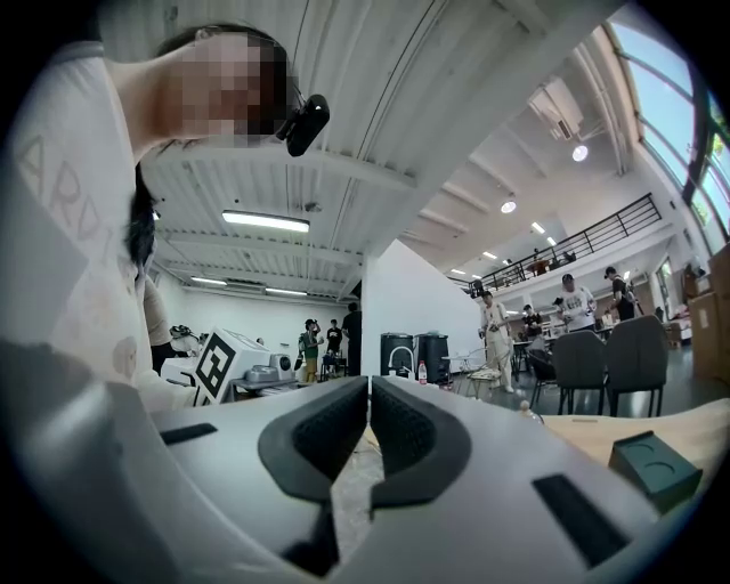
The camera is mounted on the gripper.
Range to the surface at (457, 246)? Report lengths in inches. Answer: 283.4 inches or so.
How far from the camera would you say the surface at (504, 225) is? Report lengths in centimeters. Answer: Roughly 521.9 centimeters from the viewpoint.
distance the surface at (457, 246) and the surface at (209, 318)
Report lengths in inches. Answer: Roughly 387.2 inches.
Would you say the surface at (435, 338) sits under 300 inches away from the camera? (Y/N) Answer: Y
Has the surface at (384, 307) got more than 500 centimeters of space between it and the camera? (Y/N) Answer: N
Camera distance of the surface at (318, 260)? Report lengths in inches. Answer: Depth: 140.8 inches.
